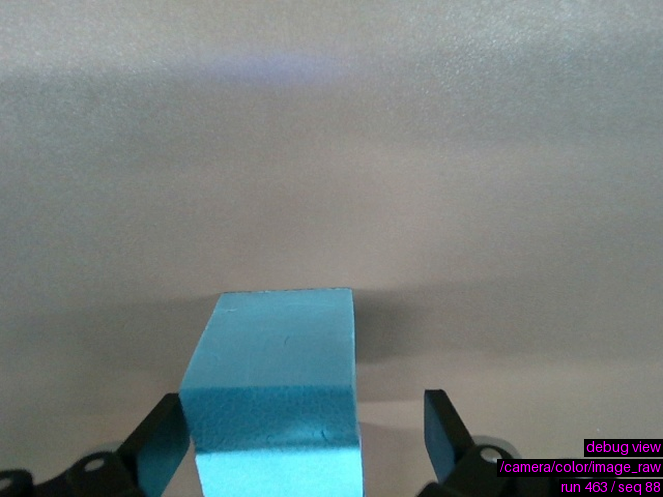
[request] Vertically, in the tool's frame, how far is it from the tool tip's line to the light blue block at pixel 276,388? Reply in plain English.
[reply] Nudge it 2.1 cm up.
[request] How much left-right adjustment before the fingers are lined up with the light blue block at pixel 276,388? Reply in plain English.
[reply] Best guess: 0.8 cm to the left.
